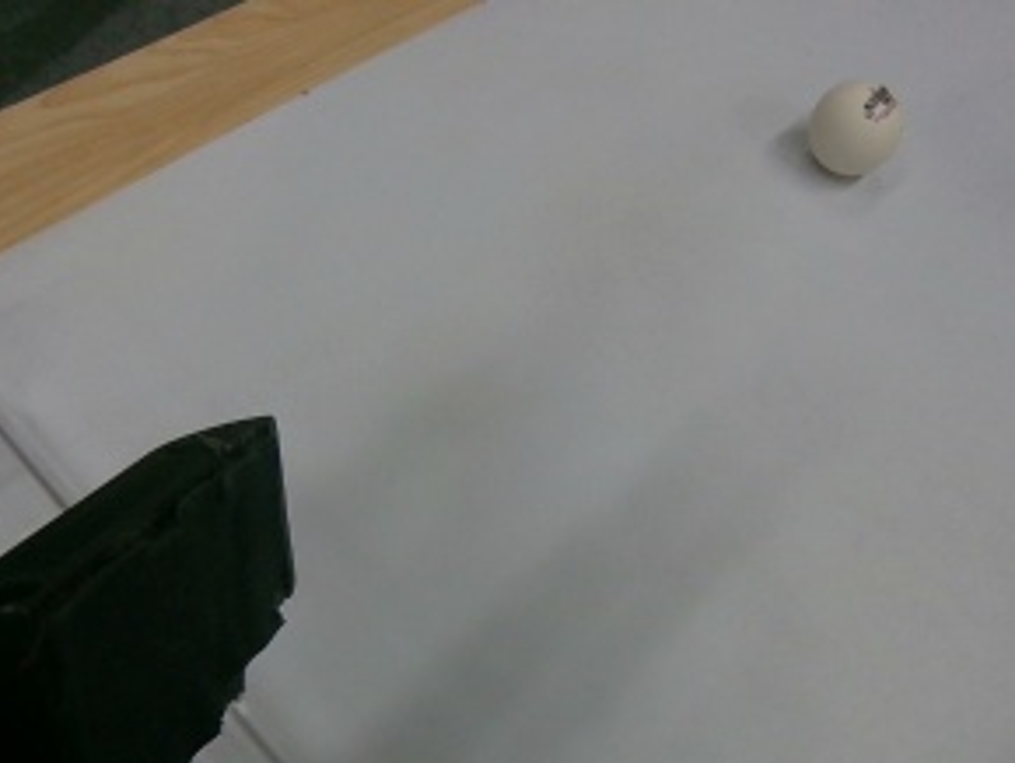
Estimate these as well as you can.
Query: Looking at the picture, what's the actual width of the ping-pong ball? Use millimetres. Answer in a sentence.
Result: A grasp on the ping-pong ball requires a jaw opening of about 37 millimetres.
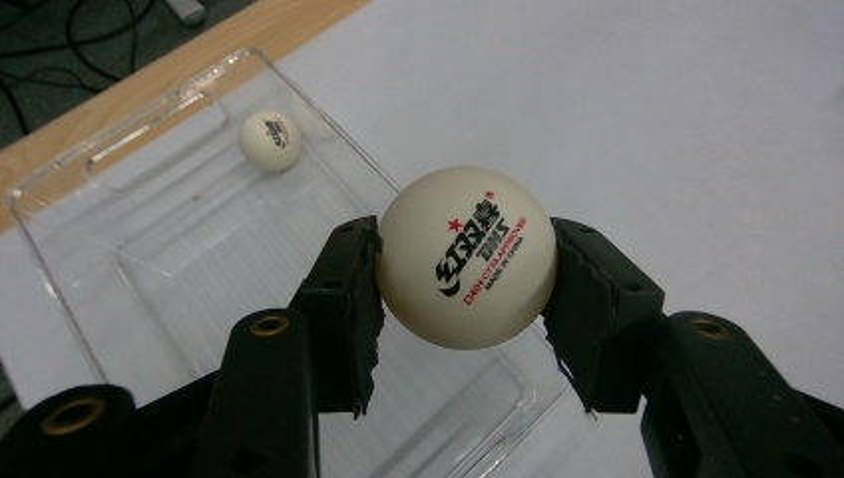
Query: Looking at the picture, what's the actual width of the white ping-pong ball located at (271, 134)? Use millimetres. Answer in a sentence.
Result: A grasp on the white ping-pong ball located at (271, 134) requires a jaw opening of about 38 millimetres.
